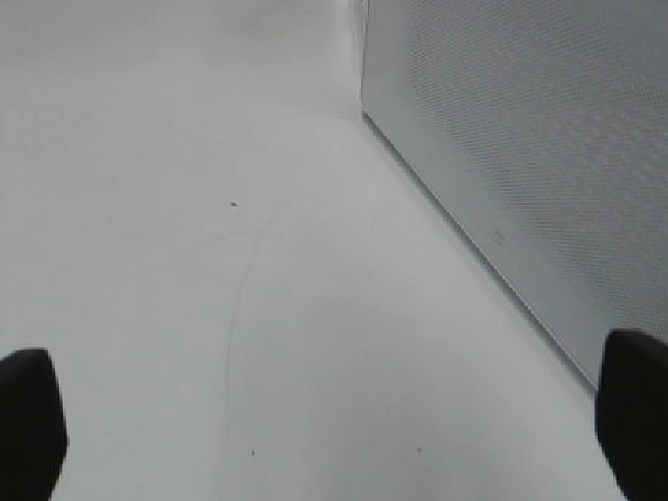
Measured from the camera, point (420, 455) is 0.37 m away.
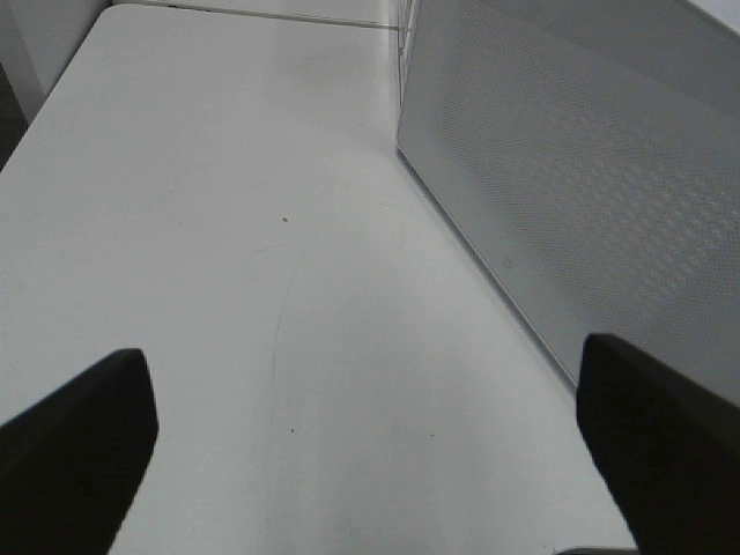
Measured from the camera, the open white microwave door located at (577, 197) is 0.35 m away.
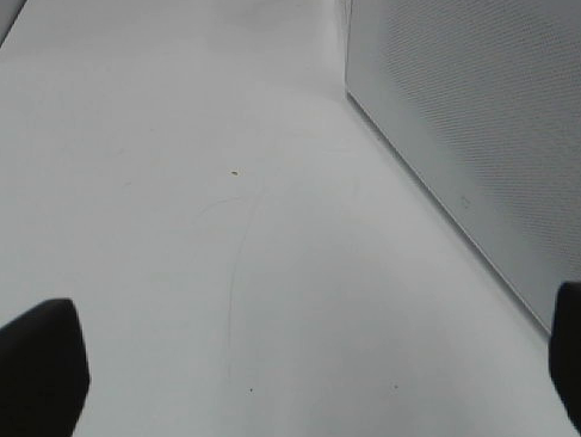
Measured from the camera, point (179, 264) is 0.44 m away.
